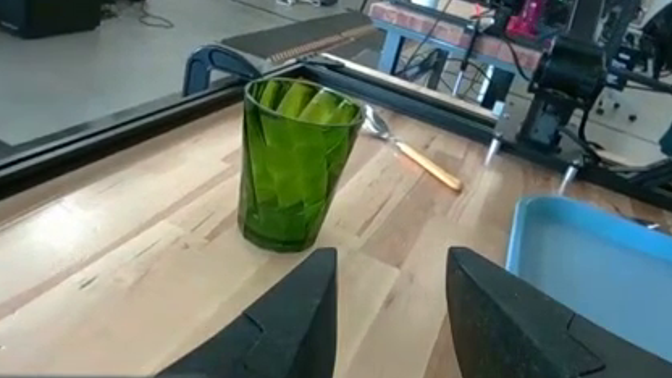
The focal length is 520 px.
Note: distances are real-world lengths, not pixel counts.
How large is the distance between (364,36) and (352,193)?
493.5cm

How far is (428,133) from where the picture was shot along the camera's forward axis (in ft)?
2.388

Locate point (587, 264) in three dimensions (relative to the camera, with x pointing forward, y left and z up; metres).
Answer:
(0.502, -0.245, -0.073)

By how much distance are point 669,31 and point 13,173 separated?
216.6 cm

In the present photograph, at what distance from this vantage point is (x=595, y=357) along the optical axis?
0.203ft

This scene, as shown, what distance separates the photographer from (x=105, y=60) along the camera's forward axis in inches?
122.91

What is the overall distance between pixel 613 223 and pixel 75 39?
3495 mm

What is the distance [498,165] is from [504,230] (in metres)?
0.177

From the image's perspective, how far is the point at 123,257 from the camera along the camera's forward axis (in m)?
0.360

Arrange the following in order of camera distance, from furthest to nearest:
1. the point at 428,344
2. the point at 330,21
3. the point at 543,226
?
the point at 330,21 → the point at 543,226 → the point at 428,344

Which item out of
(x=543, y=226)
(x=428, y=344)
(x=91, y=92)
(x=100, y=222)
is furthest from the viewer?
(x=91, y=92)

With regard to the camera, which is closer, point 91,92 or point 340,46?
point 91,92

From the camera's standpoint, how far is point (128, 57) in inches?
127.76

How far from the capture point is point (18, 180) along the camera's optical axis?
0.401 metres

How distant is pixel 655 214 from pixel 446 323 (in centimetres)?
45.1

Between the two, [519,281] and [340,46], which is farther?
[340,46]

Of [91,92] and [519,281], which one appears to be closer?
[519,281]

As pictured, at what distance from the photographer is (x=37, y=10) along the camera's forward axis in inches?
121.76

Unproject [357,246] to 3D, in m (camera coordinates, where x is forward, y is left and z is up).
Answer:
(0.440, -0.019, -0.048)

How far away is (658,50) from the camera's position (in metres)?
1.908

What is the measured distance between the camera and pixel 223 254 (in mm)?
389

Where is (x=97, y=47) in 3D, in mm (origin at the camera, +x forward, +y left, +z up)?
(3282, 1486, 883)
